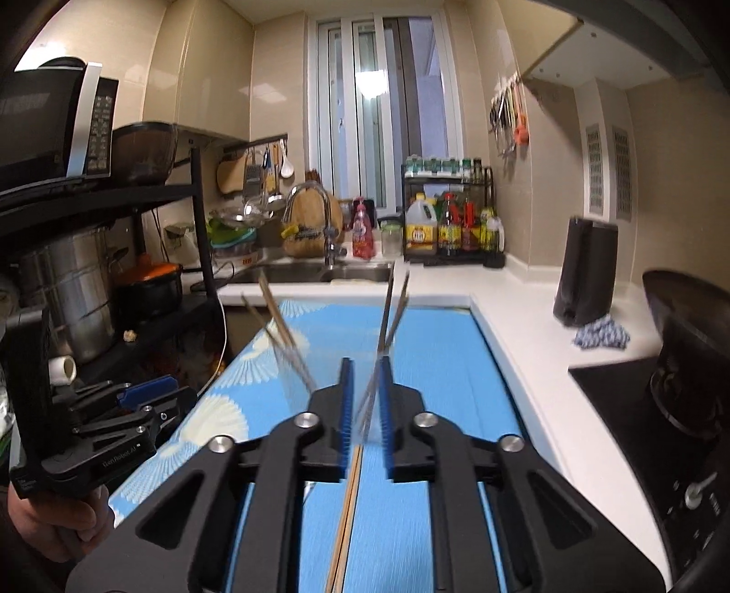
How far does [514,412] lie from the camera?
0.378 m

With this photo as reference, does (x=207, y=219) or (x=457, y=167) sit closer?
(x=457, y=167)

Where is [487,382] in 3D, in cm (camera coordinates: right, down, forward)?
(22.3, 15.4, 46.0)

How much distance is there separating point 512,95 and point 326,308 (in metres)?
0.962

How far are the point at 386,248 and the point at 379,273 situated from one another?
173 mm

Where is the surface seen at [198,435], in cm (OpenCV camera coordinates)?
(-26.0, 21.4, 34.2)

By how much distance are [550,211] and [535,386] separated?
65.9 cm

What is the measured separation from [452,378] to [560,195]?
0.717 meters

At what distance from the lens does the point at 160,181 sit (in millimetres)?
593

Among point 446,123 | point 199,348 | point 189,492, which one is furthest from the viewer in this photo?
point 446,123

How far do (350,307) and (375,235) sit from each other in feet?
2.118

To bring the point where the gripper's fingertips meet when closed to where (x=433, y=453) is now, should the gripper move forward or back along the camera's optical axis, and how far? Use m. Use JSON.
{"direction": "back", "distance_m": 0.063}

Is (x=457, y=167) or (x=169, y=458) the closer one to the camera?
(x=169, y=458)

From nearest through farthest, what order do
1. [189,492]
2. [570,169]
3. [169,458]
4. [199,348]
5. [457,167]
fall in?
[189,492] → [169,458] → [570,169] → [199,348] → [457,167]

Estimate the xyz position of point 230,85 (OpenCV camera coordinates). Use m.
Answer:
(-0.654, -1.038, 0.946)

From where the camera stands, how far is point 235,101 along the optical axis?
3.366 ft

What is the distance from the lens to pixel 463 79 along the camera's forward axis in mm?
1005

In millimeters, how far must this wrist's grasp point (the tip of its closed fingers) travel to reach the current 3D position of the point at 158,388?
190

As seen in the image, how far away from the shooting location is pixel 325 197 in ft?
3.722

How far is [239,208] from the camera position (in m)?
1.250

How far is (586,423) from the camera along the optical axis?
0.256 metres

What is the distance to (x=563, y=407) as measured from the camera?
0.298 m

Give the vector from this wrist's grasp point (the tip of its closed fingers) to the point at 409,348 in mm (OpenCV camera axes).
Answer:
(93, 71, 463)

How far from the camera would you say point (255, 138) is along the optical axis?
4.006 feet

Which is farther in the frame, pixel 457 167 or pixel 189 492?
pixel 457 167

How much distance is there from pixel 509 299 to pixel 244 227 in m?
1.100

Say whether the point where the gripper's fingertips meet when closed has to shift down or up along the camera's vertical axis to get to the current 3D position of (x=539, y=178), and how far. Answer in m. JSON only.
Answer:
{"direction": "up", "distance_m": 0.418}
